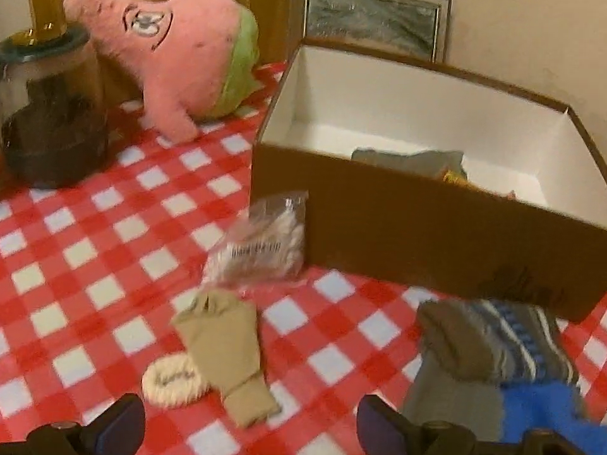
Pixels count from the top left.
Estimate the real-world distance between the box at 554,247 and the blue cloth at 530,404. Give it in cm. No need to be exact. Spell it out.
thirteen centimetres

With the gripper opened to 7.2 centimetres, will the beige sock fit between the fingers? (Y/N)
Y

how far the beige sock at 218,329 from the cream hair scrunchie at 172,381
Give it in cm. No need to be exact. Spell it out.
five centimetres

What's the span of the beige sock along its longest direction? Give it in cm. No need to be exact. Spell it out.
eleven centimetres

